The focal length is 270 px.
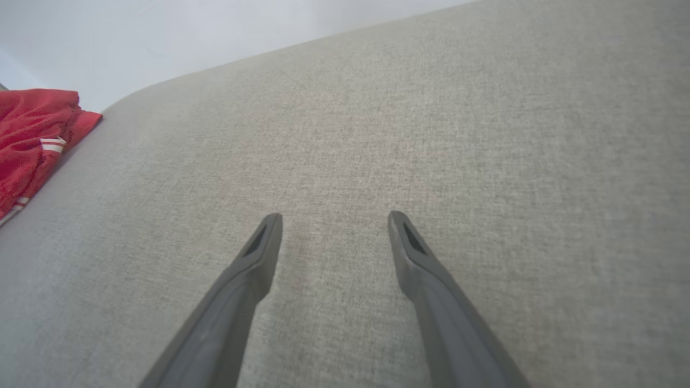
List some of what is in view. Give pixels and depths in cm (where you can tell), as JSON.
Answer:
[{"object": "garment", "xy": [32, 135]}, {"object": "tabletop", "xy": [485, 135], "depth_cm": 12.1}]

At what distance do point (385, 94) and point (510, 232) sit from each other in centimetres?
11.5

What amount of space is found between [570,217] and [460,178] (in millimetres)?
40

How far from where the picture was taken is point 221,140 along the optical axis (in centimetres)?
19.7

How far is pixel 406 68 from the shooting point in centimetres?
17.7

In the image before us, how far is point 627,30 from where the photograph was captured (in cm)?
13.4

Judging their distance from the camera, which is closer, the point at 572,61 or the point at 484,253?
the point at 484,253

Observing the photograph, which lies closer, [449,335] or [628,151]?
[449,335]

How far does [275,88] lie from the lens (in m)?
0.224

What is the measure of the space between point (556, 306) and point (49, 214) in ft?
1.267

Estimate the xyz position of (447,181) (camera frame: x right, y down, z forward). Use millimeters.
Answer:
(44, -14, 113)

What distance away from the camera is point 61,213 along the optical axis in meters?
0.229

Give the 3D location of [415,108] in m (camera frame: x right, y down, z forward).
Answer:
(0.040, -0.060, 0.148)

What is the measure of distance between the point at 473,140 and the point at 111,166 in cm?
31.1

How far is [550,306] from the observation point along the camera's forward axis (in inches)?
3.06

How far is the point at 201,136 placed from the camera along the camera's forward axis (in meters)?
0.213

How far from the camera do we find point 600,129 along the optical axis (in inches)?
4.09

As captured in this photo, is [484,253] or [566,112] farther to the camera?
[566,112]
